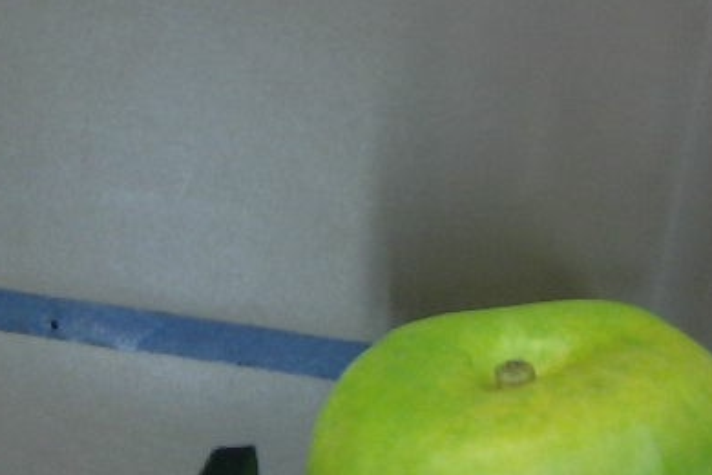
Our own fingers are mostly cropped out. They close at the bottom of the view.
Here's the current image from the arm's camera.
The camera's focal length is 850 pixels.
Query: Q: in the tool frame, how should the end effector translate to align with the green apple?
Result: right 0.004 m; up 0.016 m
